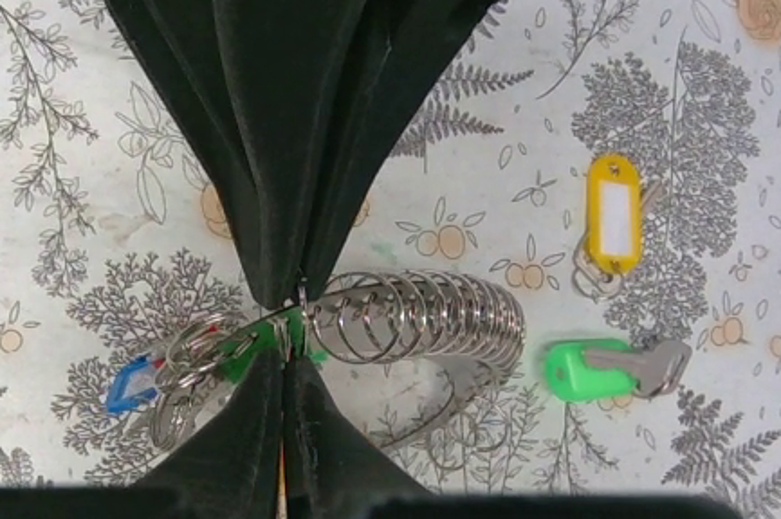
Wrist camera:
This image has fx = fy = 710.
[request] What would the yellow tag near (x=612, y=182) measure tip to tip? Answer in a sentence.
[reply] Lengthwise, the yellow tag near (x=612, y=182) comes in at around 1.9 inches.
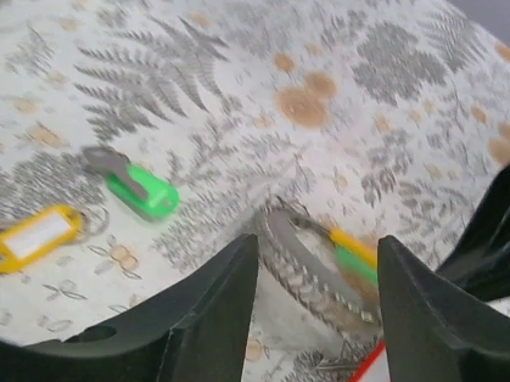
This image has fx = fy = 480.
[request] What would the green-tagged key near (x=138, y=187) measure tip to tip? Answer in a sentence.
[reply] Lengthwise, the green-tagged key near (x=138, y=187) comes in at around 2.6 inches.
